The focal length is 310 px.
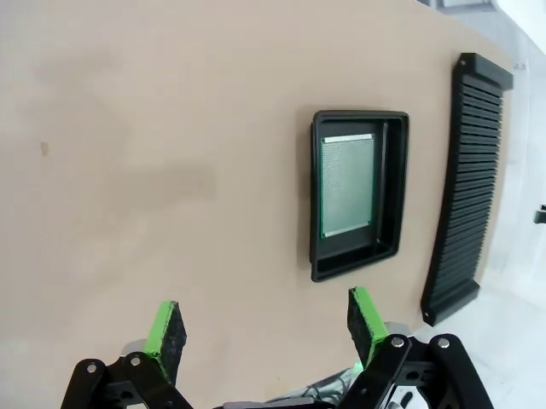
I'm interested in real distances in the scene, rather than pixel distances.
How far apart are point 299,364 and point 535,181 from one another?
1510 mm

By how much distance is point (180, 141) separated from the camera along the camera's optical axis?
0.262 meters

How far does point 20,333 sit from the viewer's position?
9.04 inches

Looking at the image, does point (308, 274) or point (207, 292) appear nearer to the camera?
point (207, 292)

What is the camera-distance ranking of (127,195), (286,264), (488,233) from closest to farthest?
(127,195) < (286,264) < (488,233)

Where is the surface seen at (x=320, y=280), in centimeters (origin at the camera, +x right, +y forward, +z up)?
(5.4, 34.2, -8.2)

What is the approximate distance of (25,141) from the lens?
0.650 ft

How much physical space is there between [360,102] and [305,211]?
14.3 cm

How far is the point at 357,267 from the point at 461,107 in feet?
0.970

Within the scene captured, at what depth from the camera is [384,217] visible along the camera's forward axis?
38.7 centimetres

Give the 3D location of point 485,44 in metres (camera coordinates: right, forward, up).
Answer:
(0.410, 0.430, 0.315)

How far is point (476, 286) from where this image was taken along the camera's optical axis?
553 mm

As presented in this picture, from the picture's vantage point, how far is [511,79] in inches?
16.45

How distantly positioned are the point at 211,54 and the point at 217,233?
0.173m

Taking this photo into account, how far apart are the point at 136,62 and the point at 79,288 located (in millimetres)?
217

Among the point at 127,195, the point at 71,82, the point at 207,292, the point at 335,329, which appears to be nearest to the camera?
the point at 71,82

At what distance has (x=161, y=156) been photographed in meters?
0.258

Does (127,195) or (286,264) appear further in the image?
(286,264)

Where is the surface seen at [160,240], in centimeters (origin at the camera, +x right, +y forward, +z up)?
(-10.6, 27.9, -3.1)

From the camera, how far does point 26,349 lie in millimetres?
236

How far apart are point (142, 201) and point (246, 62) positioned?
0.527 feet

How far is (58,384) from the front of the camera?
0.261 m

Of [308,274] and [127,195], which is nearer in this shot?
[127,195]
